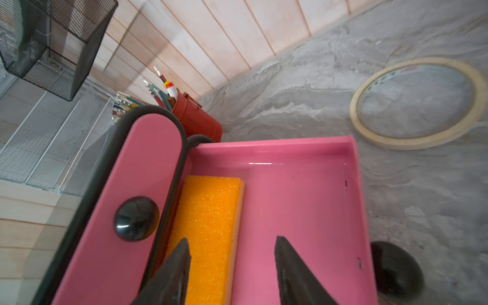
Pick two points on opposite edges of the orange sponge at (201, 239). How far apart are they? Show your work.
Real size: about 7.0 cm
Edges: (170, 236), (236, 244)
Apparent size = sqrt((236 - 170)^2 + (244 - 236)^2) = 66 px
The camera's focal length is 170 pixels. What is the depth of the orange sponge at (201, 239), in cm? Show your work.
Depth = focal length * real size / apparent size = 170 * 7.0 / 66 = 18.0 cm
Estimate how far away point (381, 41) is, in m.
0.218
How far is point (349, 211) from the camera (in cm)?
14.2
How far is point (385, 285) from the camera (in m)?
0.108
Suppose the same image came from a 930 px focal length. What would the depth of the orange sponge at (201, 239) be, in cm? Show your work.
Depth = focal length * real size / apparent size = 930 * 7.0 / 66 = 98.6 cm
